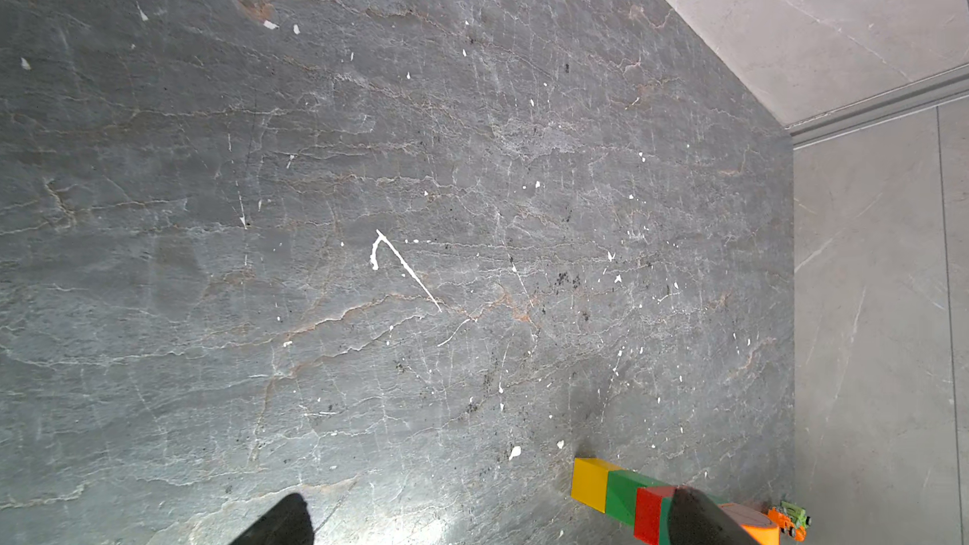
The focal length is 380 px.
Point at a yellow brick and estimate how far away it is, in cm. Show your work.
Position in the image: (592, 469)
Edge pixels: (582, 502), (600, 459)
Size in the image = √((600 − 582)² + (502 − 459)²) = 47 px
Real size ≈ 3.9 cm
Distance = focal length × real size ÷ size in the image = 380 × 3.9 ÷ 47 = 31.5 cm
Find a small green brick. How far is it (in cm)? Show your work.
Position in the image: (627, 481)
Edge pixels: (621, 521), (639, 474)
Size in the image = √((639 − 621)² + (521 − 474)²) = 50 px
Real size ≈ 3.7 cm
Distance = focal length × real size ÷ size in the image = 380 × 3.7 ÷ 50 = 28.1 cm
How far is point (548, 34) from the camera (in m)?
0.360
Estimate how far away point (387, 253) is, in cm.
26.1
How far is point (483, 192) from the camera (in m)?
0.309
